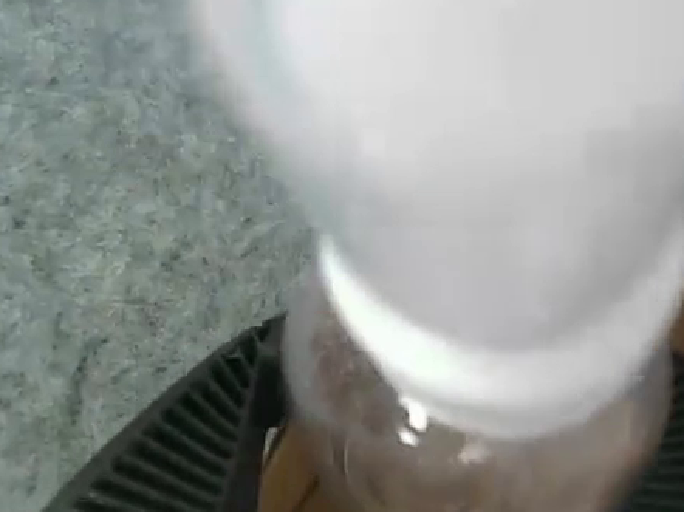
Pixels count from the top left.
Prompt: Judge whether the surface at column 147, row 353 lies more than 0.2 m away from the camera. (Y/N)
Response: N

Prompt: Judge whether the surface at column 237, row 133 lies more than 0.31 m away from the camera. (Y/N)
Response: N

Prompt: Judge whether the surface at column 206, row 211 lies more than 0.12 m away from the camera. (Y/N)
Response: Y

